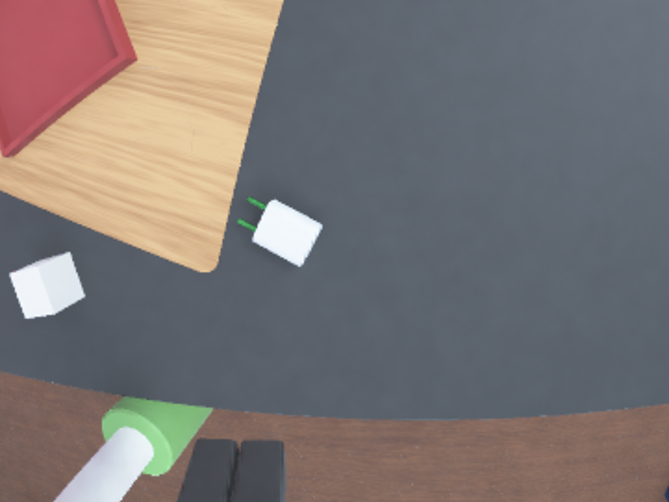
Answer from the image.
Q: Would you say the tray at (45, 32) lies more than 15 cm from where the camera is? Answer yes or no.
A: Yes.
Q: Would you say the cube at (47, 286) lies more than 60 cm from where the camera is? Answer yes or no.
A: No.
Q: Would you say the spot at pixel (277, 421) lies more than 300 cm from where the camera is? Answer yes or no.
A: No.
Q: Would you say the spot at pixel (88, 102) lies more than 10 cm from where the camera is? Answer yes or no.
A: Yes.
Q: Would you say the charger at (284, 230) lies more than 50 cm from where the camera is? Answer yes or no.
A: No.
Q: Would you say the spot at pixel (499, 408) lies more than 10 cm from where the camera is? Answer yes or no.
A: Yes.
